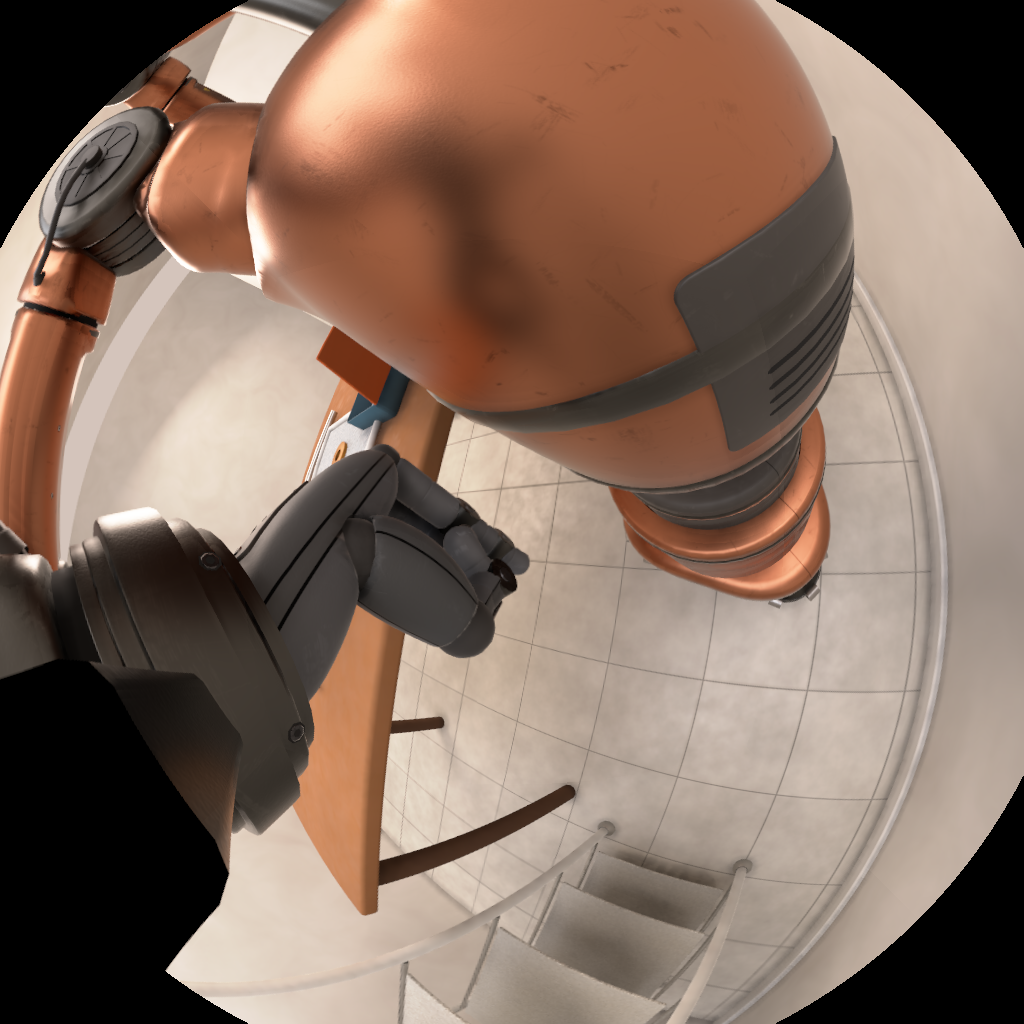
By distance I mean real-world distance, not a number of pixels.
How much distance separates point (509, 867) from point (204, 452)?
3740mm

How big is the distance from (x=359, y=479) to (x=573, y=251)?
3.47 inches

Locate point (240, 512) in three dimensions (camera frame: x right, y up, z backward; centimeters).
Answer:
(-257.0, -0.5, -258.6)

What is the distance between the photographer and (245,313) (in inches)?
95.89

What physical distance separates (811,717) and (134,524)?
1071mm

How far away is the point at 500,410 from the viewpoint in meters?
0.17

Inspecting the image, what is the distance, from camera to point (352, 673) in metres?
0.45

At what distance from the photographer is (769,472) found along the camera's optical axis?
33.2 centimetres

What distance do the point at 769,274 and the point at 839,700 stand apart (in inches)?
39.00

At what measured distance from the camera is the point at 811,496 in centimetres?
35.1

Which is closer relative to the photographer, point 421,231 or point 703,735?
point 421,231

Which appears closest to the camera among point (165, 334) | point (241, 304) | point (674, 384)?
point (674, 384)

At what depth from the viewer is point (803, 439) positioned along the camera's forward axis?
0.37 metres

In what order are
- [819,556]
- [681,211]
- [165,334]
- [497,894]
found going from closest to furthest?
[681,211]
[819,556]
[497,894]
[165,334]

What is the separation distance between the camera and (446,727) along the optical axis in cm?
129.8

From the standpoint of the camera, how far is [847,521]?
0.60m

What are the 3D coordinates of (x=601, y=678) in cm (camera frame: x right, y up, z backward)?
(27.5, -51.1, -95.7)

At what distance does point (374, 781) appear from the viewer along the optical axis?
37.4 cm

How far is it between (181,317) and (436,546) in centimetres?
418.0

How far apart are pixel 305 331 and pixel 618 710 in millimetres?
4216

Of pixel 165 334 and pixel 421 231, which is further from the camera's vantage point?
pixel 165 334

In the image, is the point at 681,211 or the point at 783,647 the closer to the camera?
the point at 681,211

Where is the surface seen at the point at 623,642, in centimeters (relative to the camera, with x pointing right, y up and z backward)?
(33.3, -39.0, -95.2)
